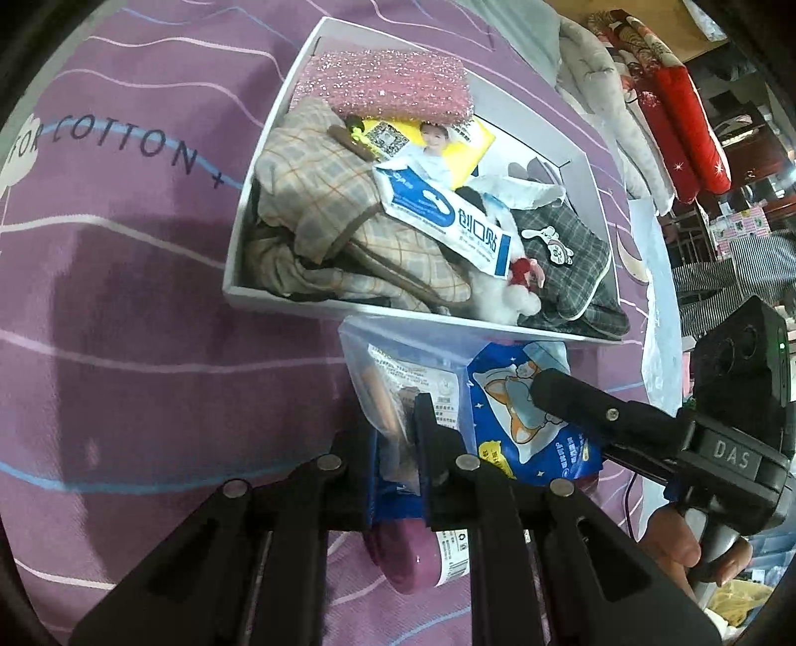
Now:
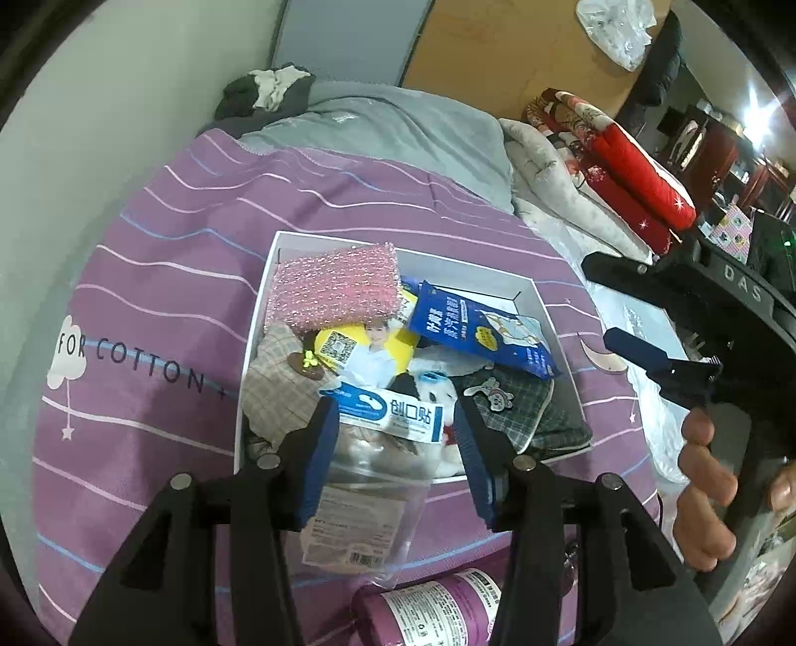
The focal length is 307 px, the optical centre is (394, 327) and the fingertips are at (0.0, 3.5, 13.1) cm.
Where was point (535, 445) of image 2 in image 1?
[587, 317]
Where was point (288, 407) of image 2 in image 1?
[327, 181]
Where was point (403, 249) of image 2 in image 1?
[470, 71]
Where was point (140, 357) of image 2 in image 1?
[111, 128]
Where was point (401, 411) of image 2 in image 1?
[468, 225]
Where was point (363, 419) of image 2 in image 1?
[427, 221]
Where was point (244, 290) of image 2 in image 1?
[269, 69]
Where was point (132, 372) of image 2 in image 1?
[96, 148]
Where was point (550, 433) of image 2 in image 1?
[601, 308]
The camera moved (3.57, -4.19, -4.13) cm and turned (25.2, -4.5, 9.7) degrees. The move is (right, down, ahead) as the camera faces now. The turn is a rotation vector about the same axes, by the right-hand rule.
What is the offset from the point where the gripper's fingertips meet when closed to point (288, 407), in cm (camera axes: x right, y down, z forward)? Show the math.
Match in image 1: (327, 181)
Lens distortion: too large to triangulate
Depth by eye ≈ 14.9 cm
Right of the camera ≈ -5.5 cm
Down from the camera ≈ 4.1 cm
Offset = (right, down, depth) - fingertips = (-5.5, 4.1, 14.9) - (0.0, 3.5, 13.1) = (-5.5, 0.6, 1.8) cm
If I closed now, would that point be between the fingertips? no
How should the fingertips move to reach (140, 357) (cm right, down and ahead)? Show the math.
Match in image 1: (111, 128)
Lens distortion: too large to triangulate
Depth by eye ≈ 13.3 cm
Right of the camera ≈ -14.8 cm
Down from the camera ≈ 1.8 cm
Offset = (right, down, depth) - fingertips = (-14.8, 1.8, 13.3) - (0.0, 3.5, 13.1) = (-14.8, -1.7, 0.2) cm
If I closed now, would that point be between the fingertips? no
